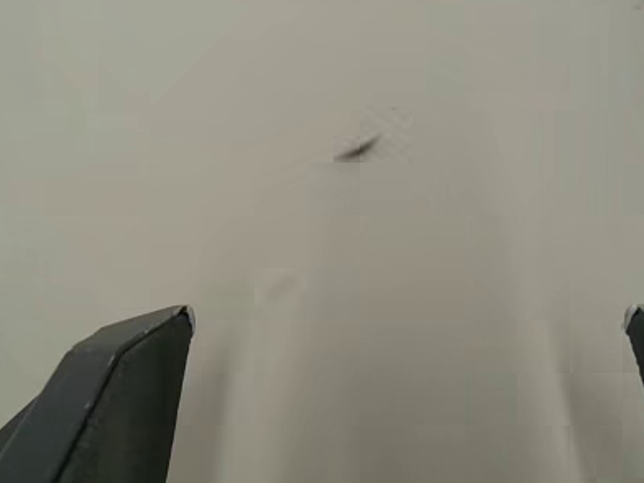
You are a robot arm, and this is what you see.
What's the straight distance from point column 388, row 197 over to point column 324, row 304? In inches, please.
1.5 in
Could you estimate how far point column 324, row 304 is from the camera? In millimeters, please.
144 mm
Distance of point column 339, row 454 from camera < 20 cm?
yes
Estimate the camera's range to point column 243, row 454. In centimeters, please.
12.1 cm
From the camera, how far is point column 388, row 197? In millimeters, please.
166 mm
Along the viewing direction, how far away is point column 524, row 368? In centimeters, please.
13.2 cm
